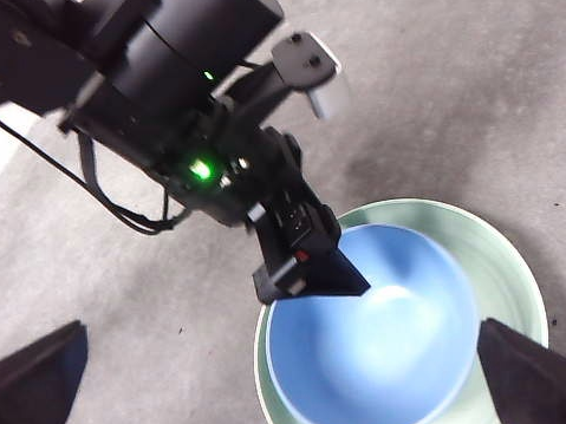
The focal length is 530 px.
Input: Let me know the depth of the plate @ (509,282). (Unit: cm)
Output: 34.4
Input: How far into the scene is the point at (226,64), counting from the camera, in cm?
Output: 23.6
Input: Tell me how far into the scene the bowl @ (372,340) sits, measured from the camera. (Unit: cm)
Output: 37.9
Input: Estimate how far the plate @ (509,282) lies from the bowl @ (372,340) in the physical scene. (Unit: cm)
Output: 10.0
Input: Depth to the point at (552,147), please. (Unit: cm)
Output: 38.3
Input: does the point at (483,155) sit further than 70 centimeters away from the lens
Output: No.
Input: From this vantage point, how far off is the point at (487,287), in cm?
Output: 35.7
